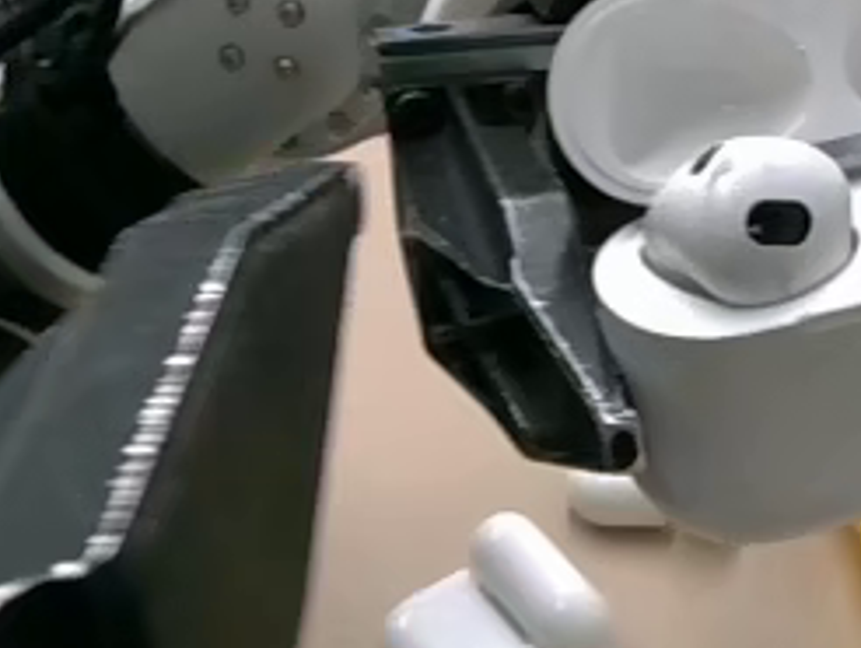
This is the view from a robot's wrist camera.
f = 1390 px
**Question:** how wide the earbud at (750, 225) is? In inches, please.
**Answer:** 0.7

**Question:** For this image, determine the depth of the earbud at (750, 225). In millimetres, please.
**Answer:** 119

